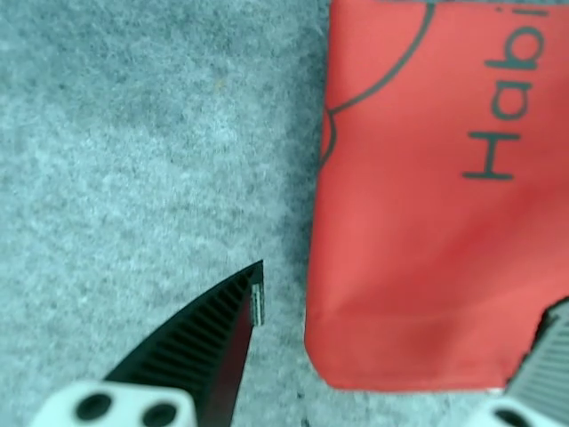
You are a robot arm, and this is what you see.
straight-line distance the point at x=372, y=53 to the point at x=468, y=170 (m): 0.048
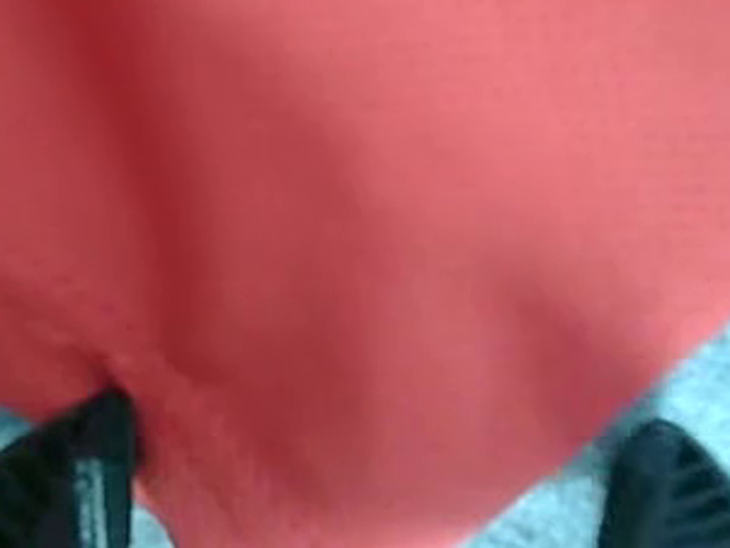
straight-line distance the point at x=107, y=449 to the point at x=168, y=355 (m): 0.013
